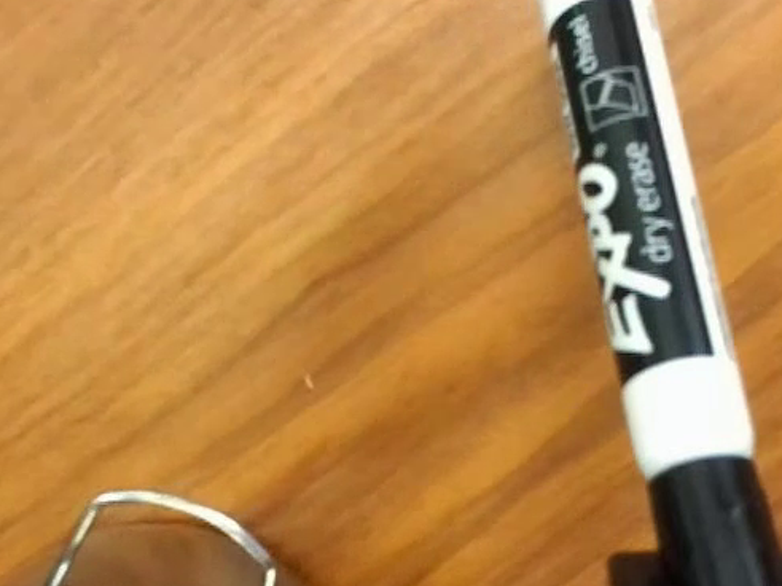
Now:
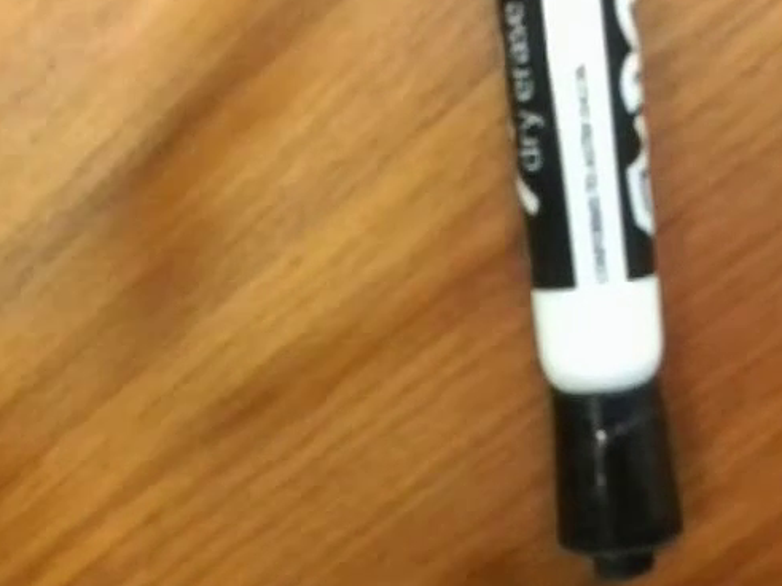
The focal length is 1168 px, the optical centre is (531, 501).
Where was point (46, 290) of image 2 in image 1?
[514, 518]
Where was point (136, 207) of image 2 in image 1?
[585, 464]
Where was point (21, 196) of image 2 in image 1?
[504, 455]
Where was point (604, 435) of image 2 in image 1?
moved
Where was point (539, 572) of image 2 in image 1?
out of view
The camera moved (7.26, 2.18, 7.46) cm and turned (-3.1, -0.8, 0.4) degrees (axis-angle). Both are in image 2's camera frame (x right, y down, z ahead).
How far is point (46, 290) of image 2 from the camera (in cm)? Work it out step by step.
Same point in image 1: (514, 518)
Lens distortion: small
With the camera's turn undone = (514, 518) rotated by (3.1, 0.8, -0.4) degrees = (530, 455)
Disparity in x = 530 - 46 = 484 px
Pixels from centre = 530 - 531 = -1 px
Depth = (focal length * move right - pixels from centre * move ahead) / disparity = (1168 * 7.26 - (-1) * 7.46) / 484 = (8479.68 - (-7.46)) / 484 = 8487.14 / 484 = 17.5 cm
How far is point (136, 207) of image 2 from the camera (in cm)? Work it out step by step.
Same point in image 1: (585, 464)
Lens distortion: small
With the camera's turn undone = (585, 464) rotated by (3.1, 0.8, -0.4) degrees = (601, 400)
Disparity in x = 601 - 136 = 465 px
Pixels from centre = 601 - 531 = 70 px
Depth = (focal length * move right - pixels from centre * move ahead) / disparity = (1168 * 7.26 - 70 * 7.46) / 465 = (8479.68 - 522.2) / 465 = 7957.48 / 465 = 17.1 cm
